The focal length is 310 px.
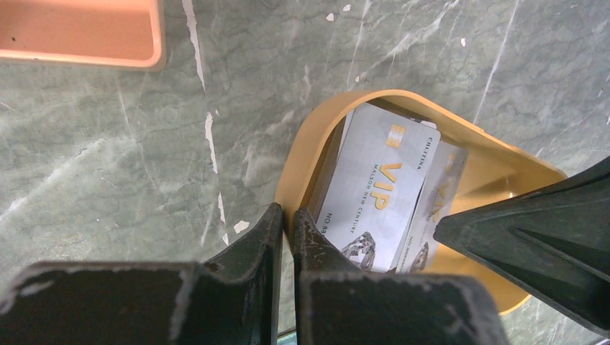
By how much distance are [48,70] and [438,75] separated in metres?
0.203

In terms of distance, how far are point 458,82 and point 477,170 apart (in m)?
0.059

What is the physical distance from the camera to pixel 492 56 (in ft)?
0.677

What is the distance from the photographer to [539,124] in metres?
0.241

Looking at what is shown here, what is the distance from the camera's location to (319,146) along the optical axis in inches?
5.05

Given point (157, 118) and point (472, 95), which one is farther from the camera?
point (472, 95)

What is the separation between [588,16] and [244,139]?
27.0cm

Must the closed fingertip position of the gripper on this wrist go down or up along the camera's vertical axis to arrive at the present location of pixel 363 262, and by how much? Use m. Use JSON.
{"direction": "down", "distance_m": 0.031}

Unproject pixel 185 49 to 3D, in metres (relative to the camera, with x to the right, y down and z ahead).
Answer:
(-0.054, -0.057, 0.142)

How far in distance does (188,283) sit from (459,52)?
216mm

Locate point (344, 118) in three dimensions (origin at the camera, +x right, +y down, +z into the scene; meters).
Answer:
(0.019, -0.026, 0.146)

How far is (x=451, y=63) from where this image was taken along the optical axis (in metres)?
0.196

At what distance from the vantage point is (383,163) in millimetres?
159

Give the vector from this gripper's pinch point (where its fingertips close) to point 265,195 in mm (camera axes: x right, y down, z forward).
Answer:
(-16, -6, 24)

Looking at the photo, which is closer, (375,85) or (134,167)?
(134,167)

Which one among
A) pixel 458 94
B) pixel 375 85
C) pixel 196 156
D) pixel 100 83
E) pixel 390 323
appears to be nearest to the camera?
pixel 390 323

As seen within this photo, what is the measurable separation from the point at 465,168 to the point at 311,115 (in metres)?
0.116

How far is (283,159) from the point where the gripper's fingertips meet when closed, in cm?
3.5

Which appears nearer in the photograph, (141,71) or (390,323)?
(390,323)

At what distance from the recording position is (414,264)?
0.189 meters

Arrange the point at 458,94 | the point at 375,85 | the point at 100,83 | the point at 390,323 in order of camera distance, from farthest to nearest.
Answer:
1. the point at 458,94
2. the point at 375,85
3. the point at 100,83
4. the point at 390,323

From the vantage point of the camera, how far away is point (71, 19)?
12.2cm

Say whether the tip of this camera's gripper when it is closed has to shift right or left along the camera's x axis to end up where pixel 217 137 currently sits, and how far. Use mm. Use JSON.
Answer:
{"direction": "left", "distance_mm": 38}

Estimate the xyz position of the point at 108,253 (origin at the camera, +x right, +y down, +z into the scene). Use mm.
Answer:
(-97, 39, 152)

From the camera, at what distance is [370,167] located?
15.7 cm

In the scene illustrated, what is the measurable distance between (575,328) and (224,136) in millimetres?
444

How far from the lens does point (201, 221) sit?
165 mm
